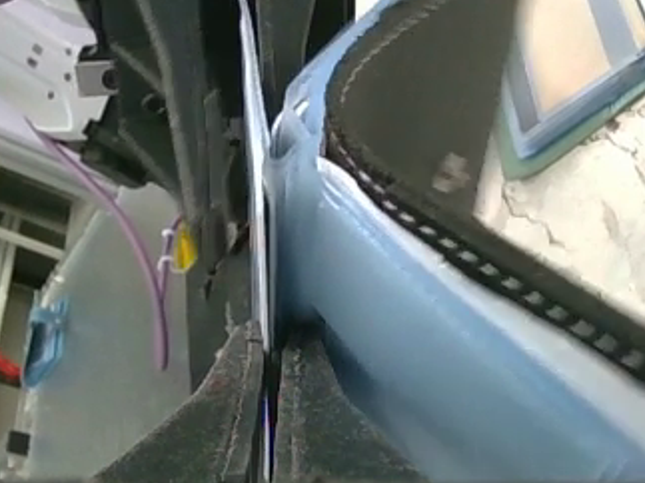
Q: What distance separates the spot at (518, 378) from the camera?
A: around 0.098 meters
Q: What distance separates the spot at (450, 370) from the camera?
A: around 0.107 meters
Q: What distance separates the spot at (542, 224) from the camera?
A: around 0.348 meters
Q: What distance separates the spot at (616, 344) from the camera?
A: around 0.090 meters
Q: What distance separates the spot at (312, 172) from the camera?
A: around 0.122 meters
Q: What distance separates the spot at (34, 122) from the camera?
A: around 0.573 meters
